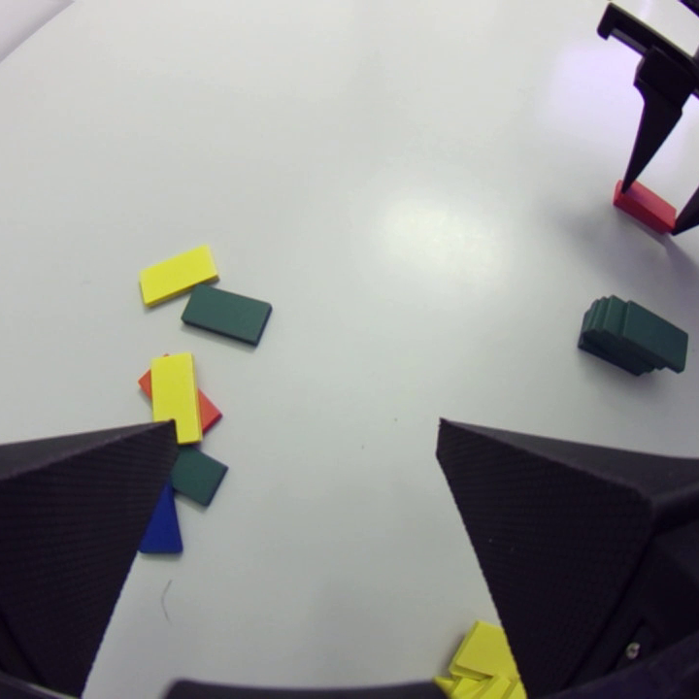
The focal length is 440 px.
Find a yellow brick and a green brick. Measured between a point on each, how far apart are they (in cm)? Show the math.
Yellow brick: pixel (178, 273), depth ~ 22.5 cm
Green brick: pixel (226, 315), depth ~ 21.3 cm
Offset in the image plane ~ 3.6 cm
Depth offset = 22.5 - 21.3 = 1.2 cm
Total distance = sqrt(offset in the image plane**2 + depth offset**2) = sqrt(3.6**2 + 1.2**2) = 3.8 cm
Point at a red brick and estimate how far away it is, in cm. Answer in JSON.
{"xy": [643, 207], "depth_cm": 20.8}
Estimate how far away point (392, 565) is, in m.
0.163
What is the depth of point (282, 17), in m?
0.335
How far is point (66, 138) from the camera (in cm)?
29.9
